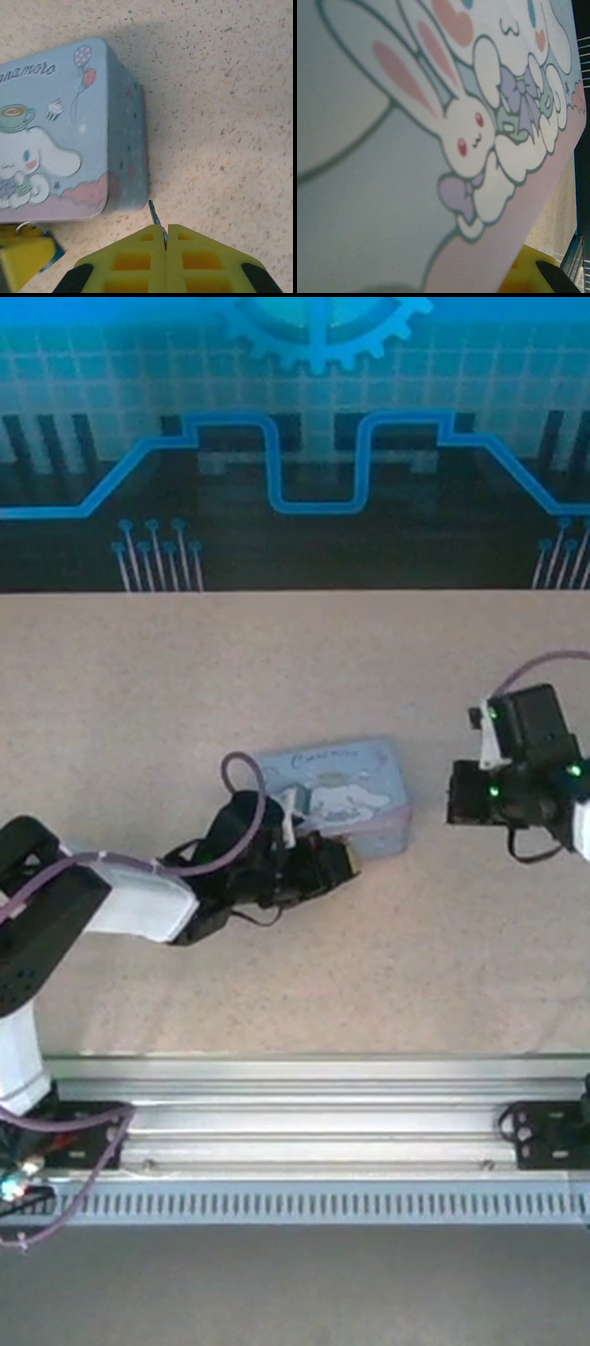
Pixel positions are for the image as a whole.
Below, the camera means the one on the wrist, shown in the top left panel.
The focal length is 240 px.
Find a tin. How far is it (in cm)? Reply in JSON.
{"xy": [39, 122], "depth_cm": 17.4}
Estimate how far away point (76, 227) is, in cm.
24.3
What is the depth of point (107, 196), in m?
0.15
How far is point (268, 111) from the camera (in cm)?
20.1
